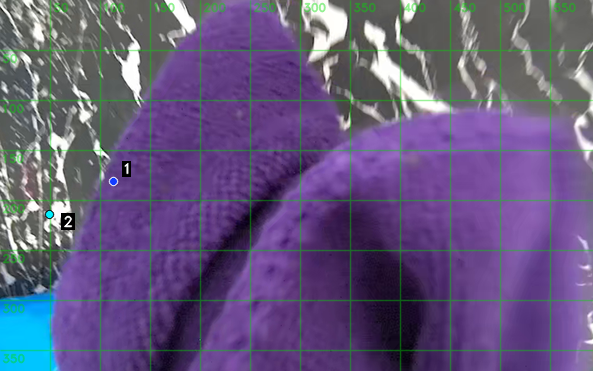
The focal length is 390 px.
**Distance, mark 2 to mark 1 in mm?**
About 235 mm apart.

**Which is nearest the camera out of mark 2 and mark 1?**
Mark 1 is closest.

